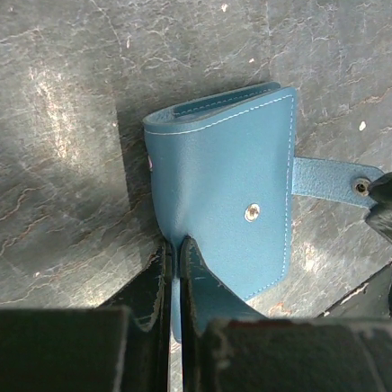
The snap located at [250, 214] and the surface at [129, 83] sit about 3 inches from each other.
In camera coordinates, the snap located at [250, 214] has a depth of 6 inches.
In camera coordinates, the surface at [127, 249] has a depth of 6 inches.
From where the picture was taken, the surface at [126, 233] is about 6 inches away.
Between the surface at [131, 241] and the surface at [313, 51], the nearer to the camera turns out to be the surface at [131, 241].
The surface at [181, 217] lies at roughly 5 inches from the camera.
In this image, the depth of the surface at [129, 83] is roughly 5 inches.
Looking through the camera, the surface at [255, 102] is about 5 inches away.
